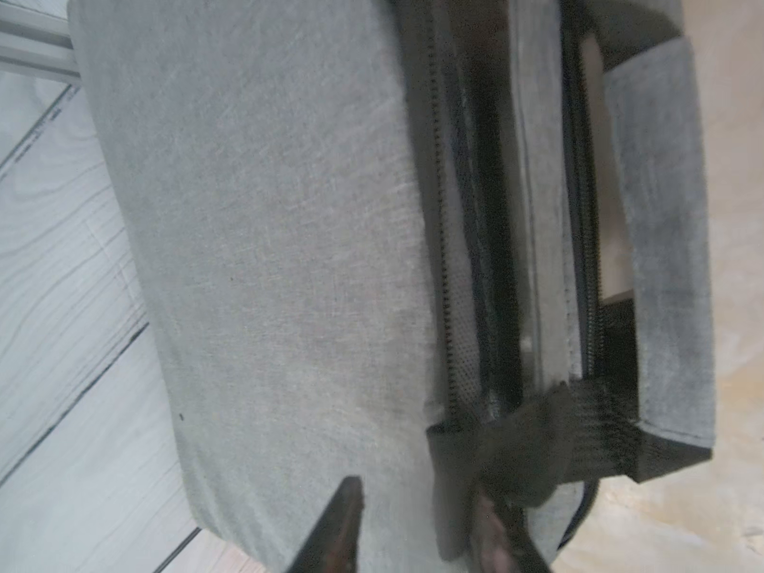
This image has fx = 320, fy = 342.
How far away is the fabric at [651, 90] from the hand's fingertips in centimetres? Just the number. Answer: 12.1
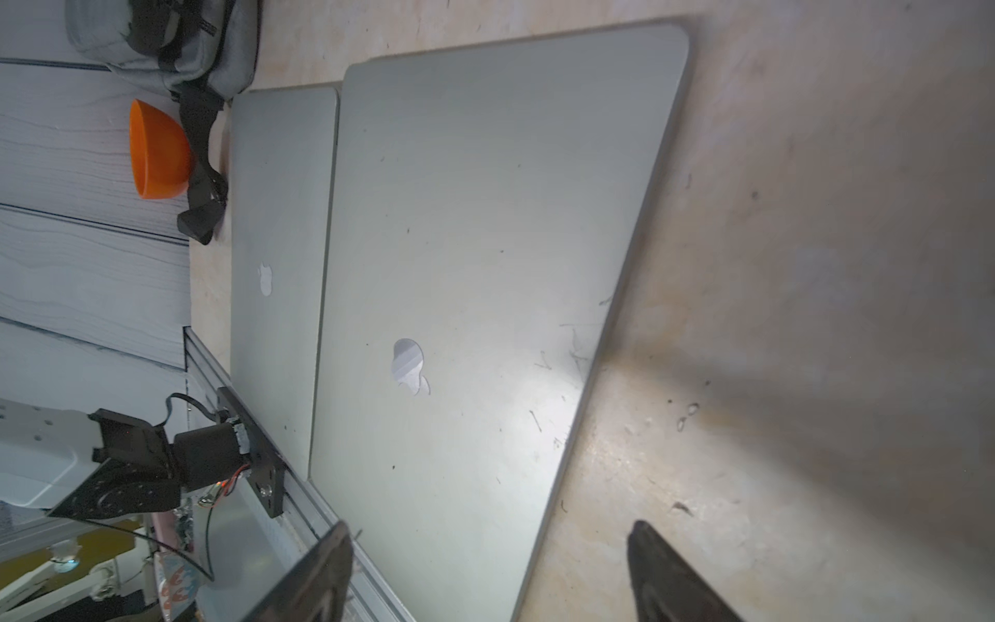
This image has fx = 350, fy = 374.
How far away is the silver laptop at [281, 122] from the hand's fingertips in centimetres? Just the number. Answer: 33.3
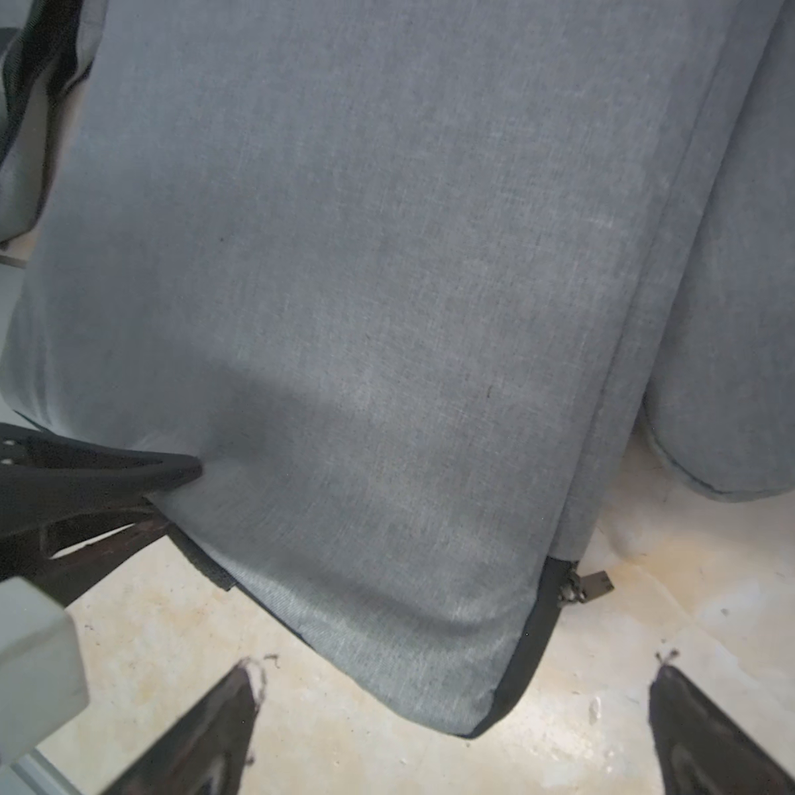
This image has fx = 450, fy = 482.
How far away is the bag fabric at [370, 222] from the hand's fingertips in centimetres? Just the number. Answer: 13.9
